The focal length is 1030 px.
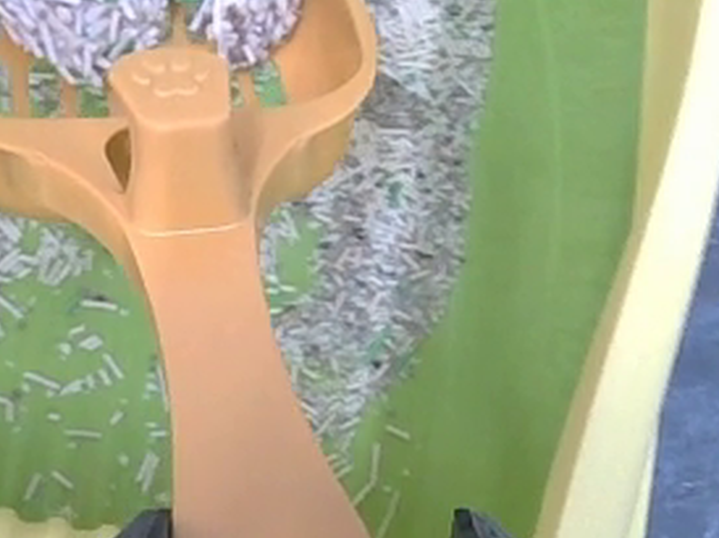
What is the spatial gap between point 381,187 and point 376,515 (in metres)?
0.106

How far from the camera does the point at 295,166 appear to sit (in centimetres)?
19.8

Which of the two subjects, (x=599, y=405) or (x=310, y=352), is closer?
(x=599, y=405)

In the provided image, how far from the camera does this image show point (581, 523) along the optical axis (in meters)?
0.224

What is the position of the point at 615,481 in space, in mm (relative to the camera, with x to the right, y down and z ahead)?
(57, 48, 226)

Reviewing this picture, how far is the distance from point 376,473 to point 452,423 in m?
0.029

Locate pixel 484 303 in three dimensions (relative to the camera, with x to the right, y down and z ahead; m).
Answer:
(0.040, 0.012, 0.335)

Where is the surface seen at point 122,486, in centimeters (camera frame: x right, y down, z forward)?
(-6.9, 6.3, 29.0)

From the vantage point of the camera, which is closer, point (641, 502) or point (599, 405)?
point (599, 405)

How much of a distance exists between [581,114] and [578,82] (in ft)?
0.038

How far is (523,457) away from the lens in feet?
0.935

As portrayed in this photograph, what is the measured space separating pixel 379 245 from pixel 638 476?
13.3 centimetres

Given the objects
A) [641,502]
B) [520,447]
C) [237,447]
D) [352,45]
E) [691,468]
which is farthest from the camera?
[691,468]

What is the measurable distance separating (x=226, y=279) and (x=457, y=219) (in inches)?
7.90

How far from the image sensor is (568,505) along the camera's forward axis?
0.734ft

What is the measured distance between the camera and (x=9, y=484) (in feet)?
0.923

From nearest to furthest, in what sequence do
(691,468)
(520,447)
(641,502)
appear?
(641,502), (520,447), (691,468)

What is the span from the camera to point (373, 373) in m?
0.326

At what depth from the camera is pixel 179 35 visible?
0.229 meters

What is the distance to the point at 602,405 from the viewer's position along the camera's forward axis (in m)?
0.225

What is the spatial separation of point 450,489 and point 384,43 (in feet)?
0.490

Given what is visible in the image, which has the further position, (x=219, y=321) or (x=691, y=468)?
(x=691, y=468)

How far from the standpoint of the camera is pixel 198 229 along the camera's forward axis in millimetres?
164
